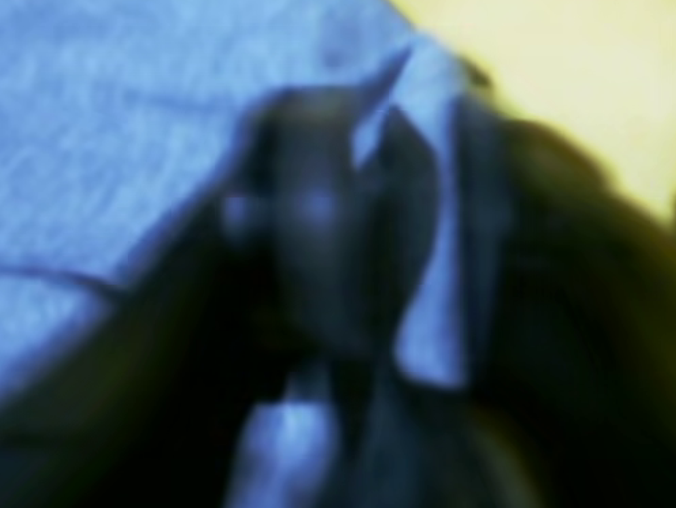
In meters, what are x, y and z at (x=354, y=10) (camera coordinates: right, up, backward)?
(0.003, 0.044, -0.129)

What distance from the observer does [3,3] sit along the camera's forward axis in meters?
0.144

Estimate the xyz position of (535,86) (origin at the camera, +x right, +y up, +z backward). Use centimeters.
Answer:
(3.7, 3.1, -13.5)

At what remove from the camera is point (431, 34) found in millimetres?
139

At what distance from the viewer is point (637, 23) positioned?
130 millimetres

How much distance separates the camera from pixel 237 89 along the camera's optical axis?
13.1cm

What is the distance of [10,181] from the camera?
143 mm

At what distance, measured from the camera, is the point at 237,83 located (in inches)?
5.14

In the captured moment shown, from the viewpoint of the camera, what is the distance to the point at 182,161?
0.134 m

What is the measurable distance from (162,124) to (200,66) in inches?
0.50

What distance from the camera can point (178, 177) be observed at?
134 mm

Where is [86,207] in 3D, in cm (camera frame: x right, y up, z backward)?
(-4.5, 0.9, -13.9)

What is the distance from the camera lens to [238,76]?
0.131 metres
